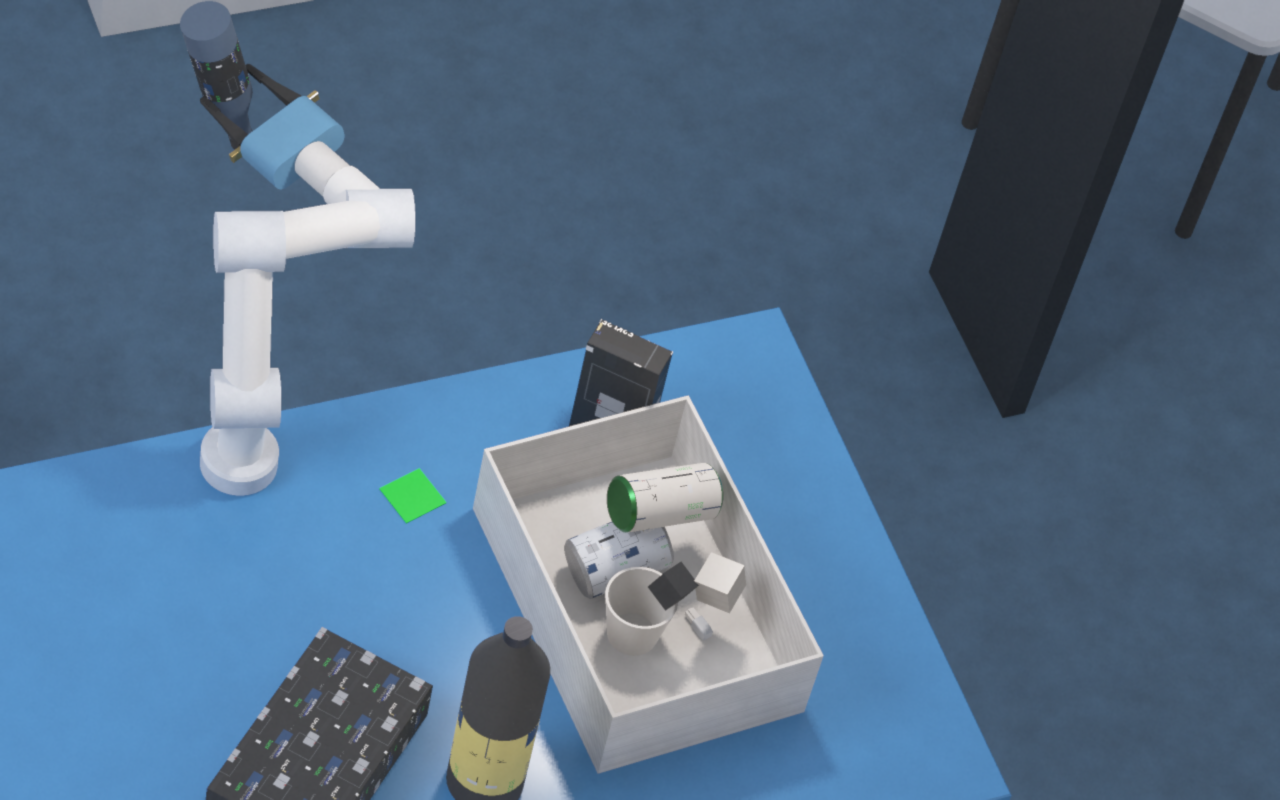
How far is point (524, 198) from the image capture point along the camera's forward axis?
569.3 cm

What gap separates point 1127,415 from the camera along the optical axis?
561.4 centimetres

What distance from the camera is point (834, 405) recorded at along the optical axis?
18.186 feet

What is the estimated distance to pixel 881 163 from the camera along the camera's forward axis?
5843 mm

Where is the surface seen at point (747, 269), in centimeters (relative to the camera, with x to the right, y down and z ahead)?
(16.4, -19.9, 567.4)

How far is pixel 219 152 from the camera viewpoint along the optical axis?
5.66 m

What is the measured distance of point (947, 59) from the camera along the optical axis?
599.6 centimetres

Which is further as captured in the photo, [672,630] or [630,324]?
[630,324]

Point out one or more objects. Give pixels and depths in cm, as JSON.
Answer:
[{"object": "can", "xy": [614, 555], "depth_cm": 427.4}, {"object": "block", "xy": [720, 582], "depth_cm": 422.2}]

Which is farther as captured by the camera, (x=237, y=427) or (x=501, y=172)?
(x=501, y=172)

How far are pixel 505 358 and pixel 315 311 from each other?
11.40 inches

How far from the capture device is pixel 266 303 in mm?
4192

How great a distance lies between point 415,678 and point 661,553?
336 millimetres

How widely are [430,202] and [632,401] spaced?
4.474ft

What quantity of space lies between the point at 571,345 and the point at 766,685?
1.43 metres

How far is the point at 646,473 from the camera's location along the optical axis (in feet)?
13.95

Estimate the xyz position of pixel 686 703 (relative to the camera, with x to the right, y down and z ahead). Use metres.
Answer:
(0.052, 0.337, 4.138)
